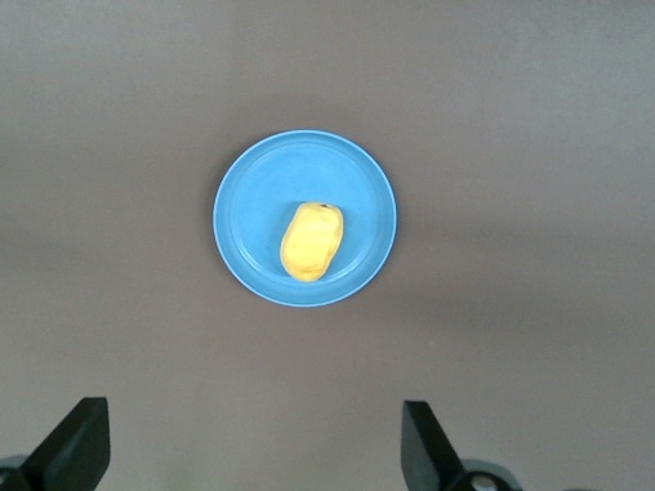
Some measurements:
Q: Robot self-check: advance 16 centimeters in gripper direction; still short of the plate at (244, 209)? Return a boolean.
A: True
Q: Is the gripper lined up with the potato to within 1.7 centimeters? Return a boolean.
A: False
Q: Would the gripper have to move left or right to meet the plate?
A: Left.
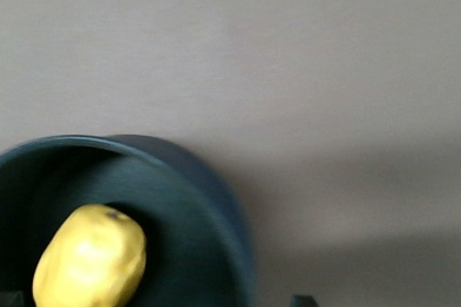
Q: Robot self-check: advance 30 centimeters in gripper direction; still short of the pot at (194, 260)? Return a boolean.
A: False
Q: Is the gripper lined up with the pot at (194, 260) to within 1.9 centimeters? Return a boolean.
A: False
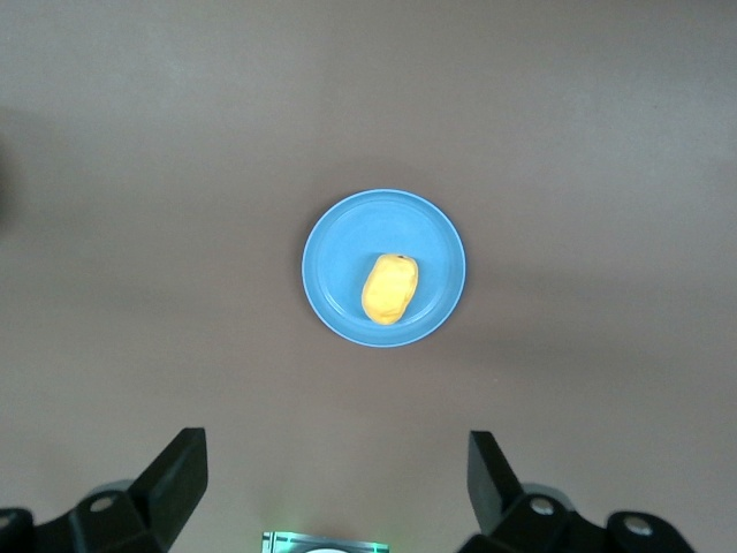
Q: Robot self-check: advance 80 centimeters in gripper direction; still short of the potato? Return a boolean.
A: False
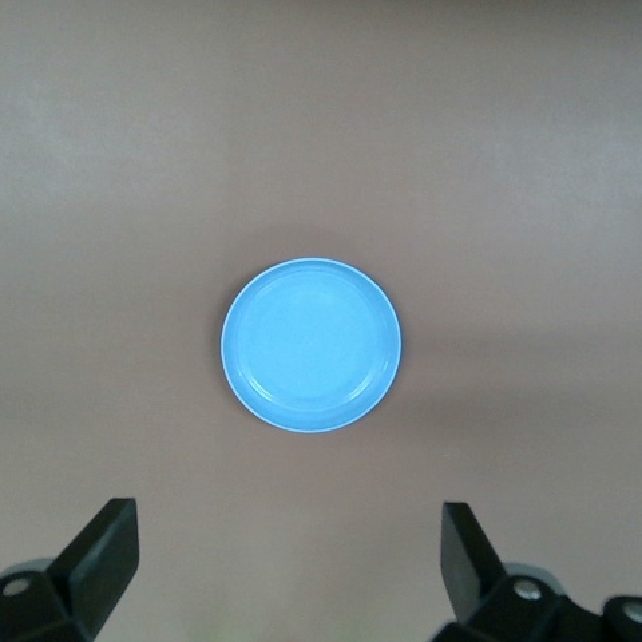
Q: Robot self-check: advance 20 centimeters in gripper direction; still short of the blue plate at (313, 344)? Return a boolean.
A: True
